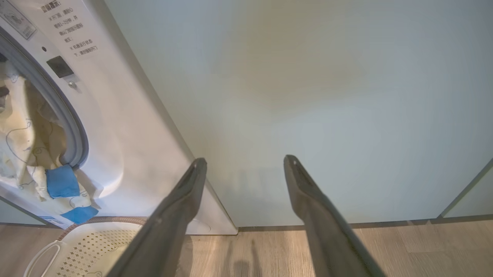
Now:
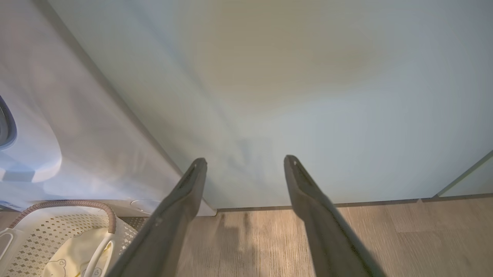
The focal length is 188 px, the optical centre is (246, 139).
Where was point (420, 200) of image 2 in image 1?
[428, 221]
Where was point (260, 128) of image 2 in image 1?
[280, 157]
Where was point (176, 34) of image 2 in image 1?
[228, 99]
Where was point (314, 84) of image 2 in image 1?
[318, 126]
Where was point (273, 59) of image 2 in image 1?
[289, 112]
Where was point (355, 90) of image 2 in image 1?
[348, 130]
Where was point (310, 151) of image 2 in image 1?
[319, 174]
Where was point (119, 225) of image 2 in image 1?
hidden
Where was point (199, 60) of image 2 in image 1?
[240, 113]
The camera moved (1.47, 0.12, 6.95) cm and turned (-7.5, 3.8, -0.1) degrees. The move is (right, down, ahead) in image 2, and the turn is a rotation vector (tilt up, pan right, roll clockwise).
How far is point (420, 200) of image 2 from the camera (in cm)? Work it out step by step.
Match in image 1: (428, 221)
Lens distortion: too large to triangulate
Depth by eye ≈ 41.2 cm
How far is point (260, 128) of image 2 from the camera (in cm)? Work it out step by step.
Match in image 1: (280, 157)
Lens distortion: small
Corrected for the turn = (280, 157) rotated by (7.5, -3.8, 0.1) degrees = (267, 132)
Shift in x = 267 − 260 = 7 px, too small to triangulate
Depth by eye ≈ 19.7 cm
